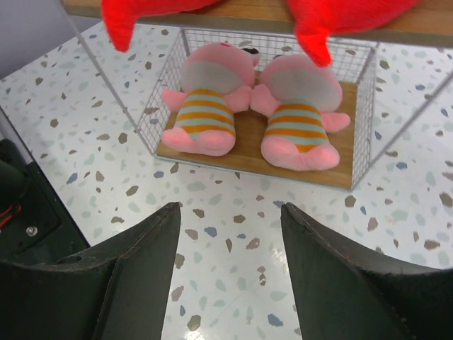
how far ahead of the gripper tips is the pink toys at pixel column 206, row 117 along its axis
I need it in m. 0.208 m.
